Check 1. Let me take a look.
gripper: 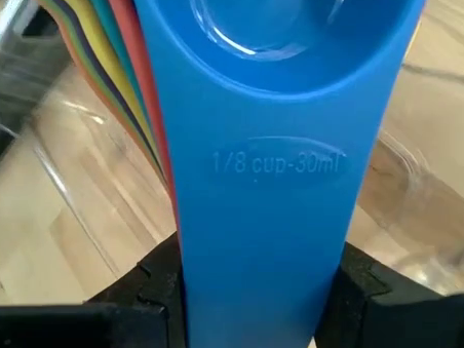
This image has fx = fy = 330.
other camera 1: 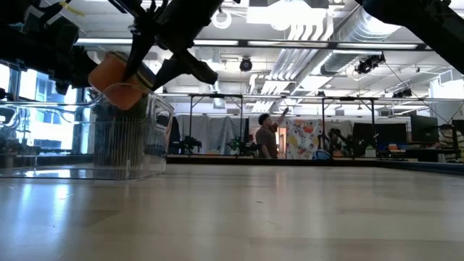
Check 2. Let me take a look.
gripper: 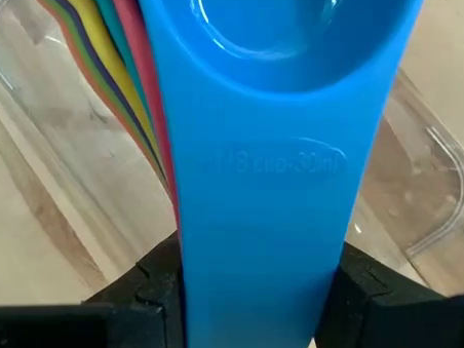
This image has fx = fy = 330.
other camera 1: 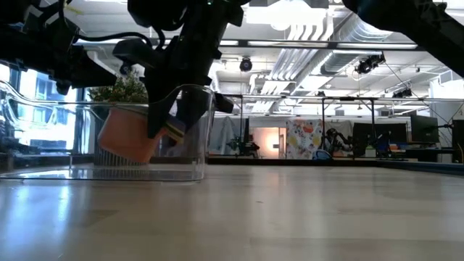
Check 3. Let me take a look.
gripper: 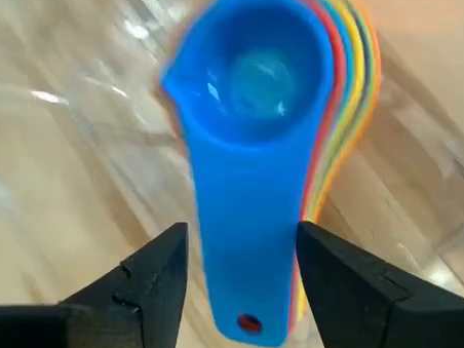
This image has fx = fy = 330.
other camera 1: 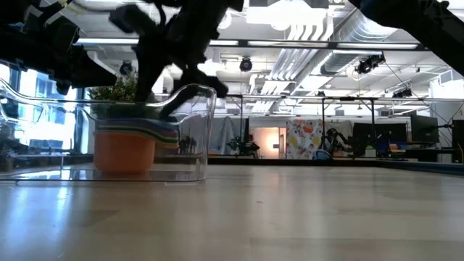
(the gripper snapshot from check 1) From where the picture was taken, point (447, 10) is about 8.2 in away.
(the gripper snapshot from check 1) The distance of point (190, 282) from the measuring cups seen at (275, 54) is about 2.0 in.
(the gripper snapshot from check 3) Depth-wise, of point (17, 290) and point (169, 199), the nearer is point (169, 199).
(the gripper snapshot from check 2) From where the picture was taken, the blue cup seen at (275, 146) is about 2.4 in away.
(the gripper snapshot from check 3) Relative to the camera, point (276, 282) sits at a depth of 4.7 in.
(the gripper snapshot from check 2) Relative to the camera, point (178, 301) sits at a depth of 2.7 in.
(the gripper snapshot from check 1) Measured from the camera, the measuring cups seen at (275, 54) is 2.6 in away.
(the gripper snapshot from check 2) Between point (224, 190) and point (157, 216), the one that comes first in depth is point (224, 190).
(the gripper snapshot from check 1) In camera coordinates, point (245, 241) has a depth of 2.7 in.
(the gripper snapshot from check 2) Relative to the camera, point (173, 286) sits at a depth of 2.5 in.
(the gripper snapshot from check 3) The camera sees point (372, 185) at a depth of 6.8 in.
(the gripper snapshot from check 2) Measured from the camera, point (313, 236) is 2.8 in away.
